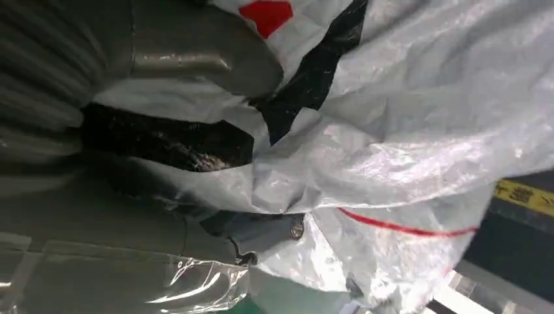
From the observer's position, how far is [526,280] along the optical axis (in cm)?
20.4

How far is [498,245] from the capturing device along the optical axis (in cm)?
22.4

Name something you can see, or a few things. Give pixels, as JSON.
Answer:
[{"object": "parcel", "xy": [405, 131]}]

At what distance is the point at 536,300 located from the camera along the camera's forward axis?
19.7 cm
